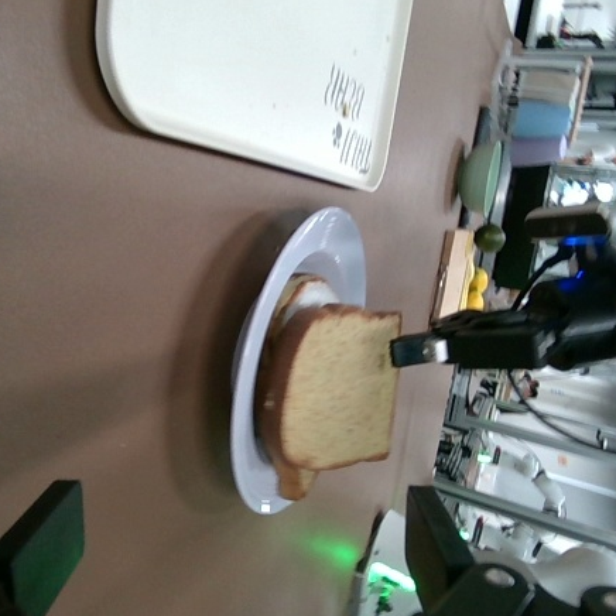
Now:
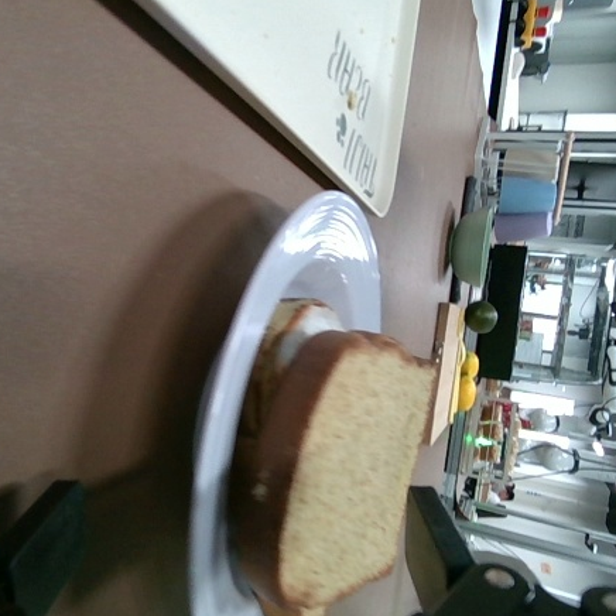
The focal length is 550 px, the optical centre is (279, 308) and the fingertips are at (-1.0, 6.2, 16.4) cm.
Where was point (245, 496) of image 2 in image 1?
[261, 406]
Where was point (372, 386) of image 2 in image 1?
[339, 338]
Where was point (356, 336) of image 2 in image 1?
[322, 311]
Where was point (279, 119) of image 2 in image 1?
[284, 161]
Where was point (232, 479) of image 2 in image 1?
[255, 394]
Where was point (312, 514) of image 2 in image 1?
[303, 416]
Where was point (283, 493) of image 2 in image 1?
[280, 404]
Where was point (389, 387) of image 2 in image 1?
[355, 337]
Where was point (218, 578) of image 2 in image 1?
[249, 450]
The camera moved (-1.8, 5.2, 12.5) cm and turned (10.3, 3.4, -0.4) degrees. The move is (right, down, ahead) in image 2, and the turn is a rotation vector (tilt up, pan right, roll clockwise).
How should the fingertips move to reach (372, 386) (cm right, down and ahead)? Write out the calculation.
Same point in image 1: (339, 338)
Lens distortion: small
Corrected for the turn = (339, 338) rotated by (-10.3, -3.4, 0.4) degrees = (307, 439)
Shift in x = 307 - 372 = -65 px
Pixels from centre = 307 - 279 = 28 px
Depth = (focal length · move right - pixels from centre · move ahead) / shift = (550 · (-1.8) - 28 · 12.5) / (-65) = (-990 - 350) / (-65) = -1340 / (-65) = 20.6 cm
Right of the camera = (x - centre x) · depth / focal length = (372 - 279) · 20.6 / 550 = 3.5 cm
Down from the camera = (y - centre y) · depth / focal length = (386 - 308) · 20.6 / 550 = 2.9 cm
From the fingertips = (right, down, depth) - fingertips = (3.5, 2.9, 20.6) - (-1.0, 6.2, 16.4) = (4.5, -3.3, 4.2) cm
Would closing now pinch that exact spot? no
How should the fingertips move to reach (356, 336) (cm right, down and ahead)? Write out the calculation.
Same point in image 1: (322, 311)
Lens distortion: small
Corrected for the turn = (322, 311) rotated by (-10.3, -3.4, 0.4) degrees = (289, 411)
Shift in y = 411 - 336 = 75 px
Pixels from centre = 411 - 308 = 103 px
Depth = (focal length · move down - pixels from centre · move ahead) / shift = (550 · 5.2 - 103 · 12.5) / 75 = (2860 - 1287.5) / 75 = 1572.5 / 75 = 21.0 cm
Right of the camera = (x - centre x) · depth / focal length = (356 - 279) · 21.0 / 550 = 2.9 cm
Down from the camera = (y - centre y) · depth / focal length = (336 - 308) · 21.0 / 550 = 1.1 cm
From the fingertips = (right, down, depth) - fingertips = (2.9, 1.1, 21.0) - (-1.0, 6.2, 16.4) = (3.9, -5.1, 4.6) cm
Would closing now pinch that exact spot? no
